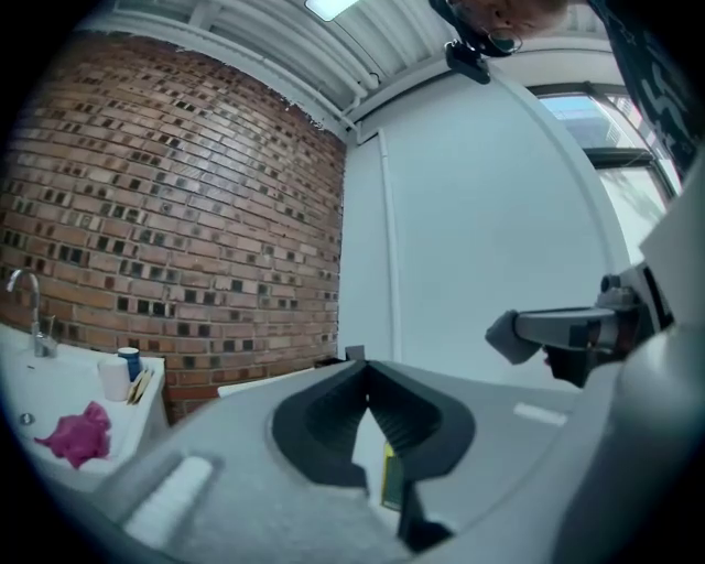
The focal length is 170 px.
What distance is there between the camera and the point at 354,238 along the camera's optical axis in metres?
0.972

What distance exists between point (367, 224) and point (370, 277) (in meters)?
0.313

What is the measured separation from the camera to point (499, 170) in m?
0.510

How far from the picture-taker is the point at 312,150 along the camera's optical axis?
0.910m

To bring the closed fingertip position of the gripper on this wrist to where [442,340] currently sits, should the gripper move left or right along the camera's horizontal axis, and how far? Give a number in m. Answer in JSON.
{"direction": "right", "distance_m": 0.316}

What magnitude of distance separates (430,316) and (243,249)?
0.812m

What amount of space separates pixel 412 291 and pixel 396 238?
0.875 feet

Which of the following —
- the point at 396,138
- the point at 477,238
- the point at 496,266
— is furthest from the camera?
the point at 396,138

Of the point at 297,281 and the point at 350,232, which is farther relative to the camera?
the point at 350,232

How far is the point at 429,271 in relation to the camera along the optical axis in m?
0.672

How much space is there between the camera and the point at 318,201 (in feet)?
3.046

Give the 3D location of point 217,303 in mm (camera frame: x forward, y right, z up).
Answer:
(501, -526, -90)

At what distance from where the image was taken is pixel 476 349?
1.667 ft

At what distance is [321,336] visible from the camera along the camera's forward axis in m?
0.848

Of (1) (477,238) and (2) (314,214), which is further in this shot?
(2) (314,214)

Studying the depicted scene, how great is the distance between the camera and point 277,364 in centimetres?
64.7

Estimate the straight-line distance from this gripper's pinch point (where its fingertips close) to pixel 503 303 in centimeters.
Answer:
62.5

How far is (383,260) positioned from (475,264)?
412mm

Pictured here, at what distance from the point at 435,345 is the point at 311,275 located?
2.198 feet

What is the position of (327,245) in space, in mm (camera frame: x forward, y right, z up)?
(954, -188, 202)

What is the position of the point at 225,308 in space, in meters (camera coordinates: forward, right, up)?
(0.521, -0.507, -0.112)

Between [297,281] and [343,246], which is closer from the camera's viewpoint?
[297,281]

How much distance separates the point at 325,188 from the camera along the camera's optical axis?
3.213 ft

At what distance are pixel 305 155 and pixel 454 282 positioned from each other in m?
1.088

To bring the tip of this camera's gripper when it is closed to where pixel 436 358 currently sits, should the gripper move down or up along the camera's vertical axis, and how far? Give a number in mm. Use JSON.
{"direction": "down", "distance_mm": 264}

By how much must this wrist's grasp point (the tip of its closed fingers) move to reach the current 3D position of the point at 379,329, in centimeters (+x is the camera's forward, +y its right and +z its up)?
(65.5, 8.6, -18.7)

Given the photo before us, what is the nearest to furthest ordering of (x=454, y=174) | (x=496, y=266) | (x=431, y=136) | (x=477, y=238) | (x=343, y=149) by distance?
(x=496, y=266), (x=477, y=238), (x=454, y=174), (x=431, y=136), (x=343, y=149)
